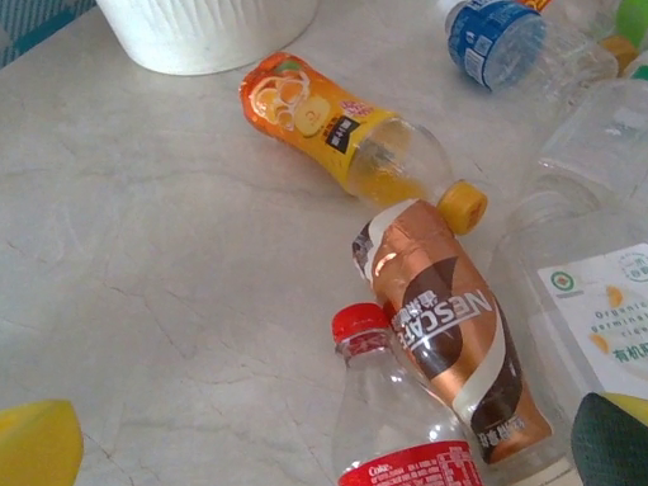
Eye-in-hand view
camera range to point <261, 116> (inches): 14.7
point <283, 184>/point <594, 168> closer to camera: point <594, 168>
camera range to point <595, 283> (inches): 9.8
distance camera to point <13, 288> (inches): 14.1
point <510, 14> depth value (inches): 14.6
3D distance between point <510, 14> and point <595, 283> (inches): 8.9
